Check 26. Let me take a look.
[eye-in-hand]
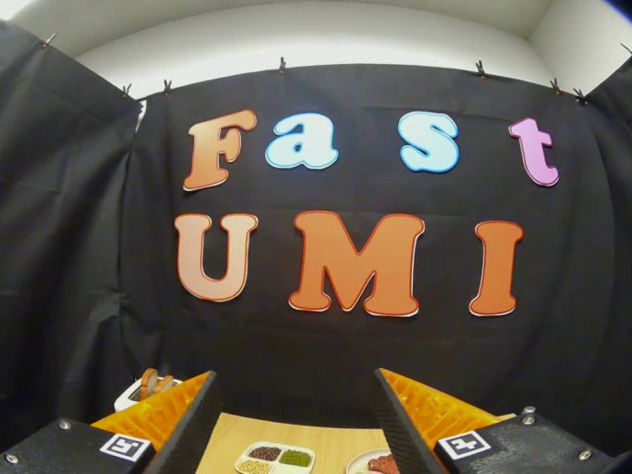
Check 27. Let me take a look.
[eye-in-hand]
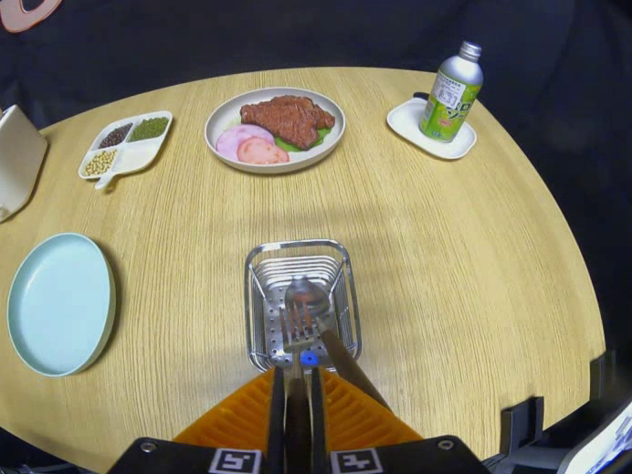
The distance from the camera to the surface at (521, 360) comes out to 26 centimetres.
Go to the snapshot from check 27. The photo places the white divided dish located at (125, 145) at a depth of 42 centimetres.
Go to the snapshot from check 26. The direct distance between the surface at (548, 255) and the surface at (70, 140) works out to 174 centimetres.
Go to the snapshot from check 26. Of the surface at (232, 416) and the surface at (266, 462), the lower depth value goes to the surface at (266, 462).
